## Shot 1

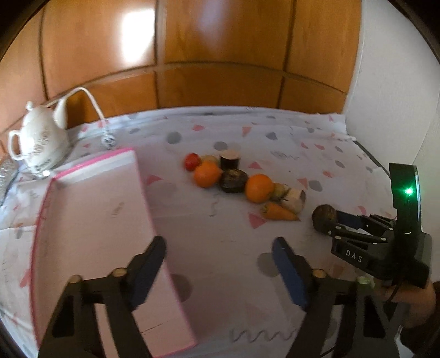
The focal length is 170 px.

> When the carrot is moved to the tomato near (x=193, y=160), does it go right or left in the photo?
Left
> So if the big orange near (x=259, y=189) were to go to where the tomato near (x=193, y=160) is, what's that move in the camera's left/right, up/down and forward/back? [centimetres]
9.4 cm to the left, 4.6 cm up and 4.7 cm forward
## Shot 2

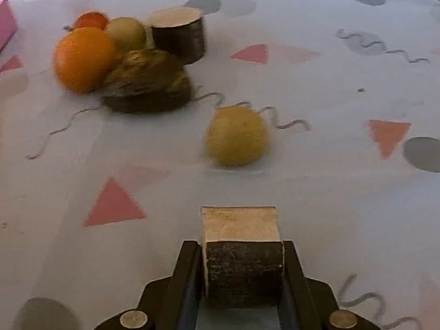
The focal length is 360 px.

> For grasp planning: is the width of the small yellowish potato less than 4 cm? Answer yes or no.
Yes
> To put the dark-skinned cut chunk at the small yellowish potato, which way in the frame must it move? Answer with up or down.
Up
